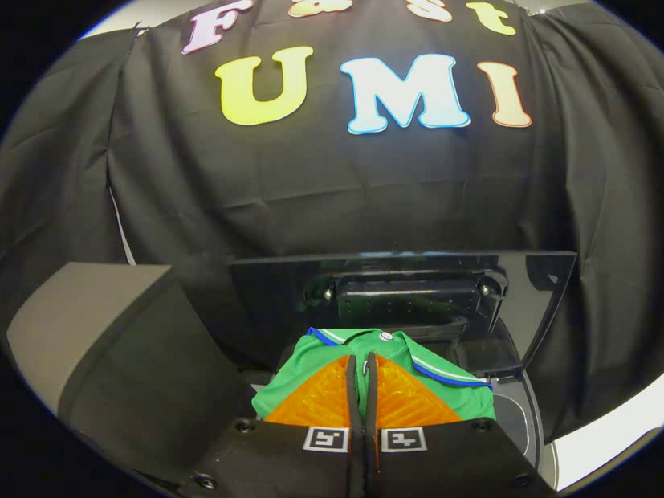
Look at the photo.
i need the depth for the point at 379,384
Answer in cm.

Somewhere near 9.6 cm.

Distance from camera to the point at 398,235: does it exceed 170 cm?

no

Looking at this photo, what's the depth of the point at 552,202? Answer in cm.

I'd say 65.5 cm.

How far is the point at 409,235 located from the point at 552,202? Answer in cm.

~54.7 cm

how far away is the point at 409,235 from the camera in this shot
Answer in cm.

About 80.3 cm from the camera.

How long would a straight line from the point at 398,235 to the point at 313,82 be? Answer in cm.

The distance is about 63.3 cm.

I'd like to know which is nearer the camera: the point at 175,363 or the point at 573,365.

The nearer one is the point at 175,363.

